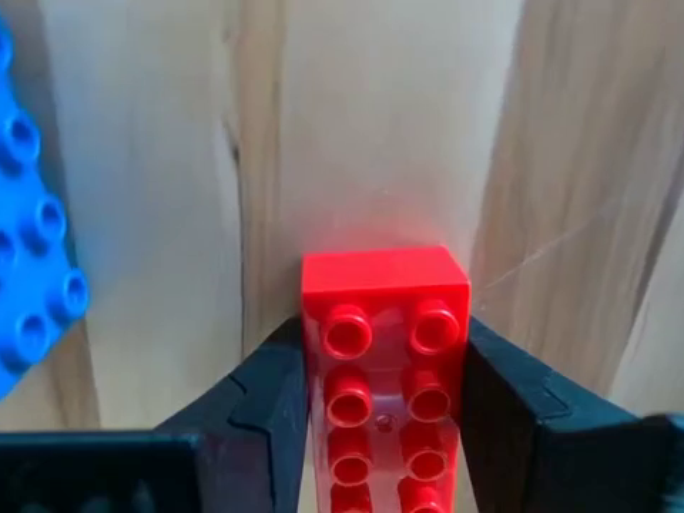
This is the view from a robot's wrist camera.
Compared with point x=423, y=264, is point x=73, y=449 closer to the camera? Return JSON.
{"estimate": true}
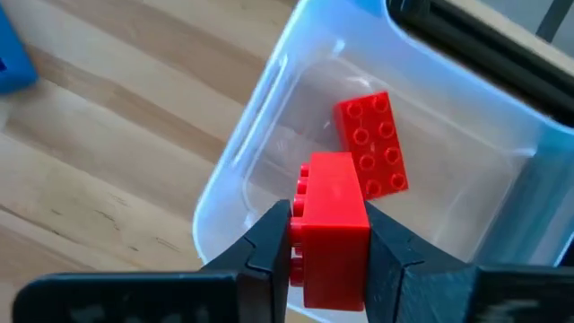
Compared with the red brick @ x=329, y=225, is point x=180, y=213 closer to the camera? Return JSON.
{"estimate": false}
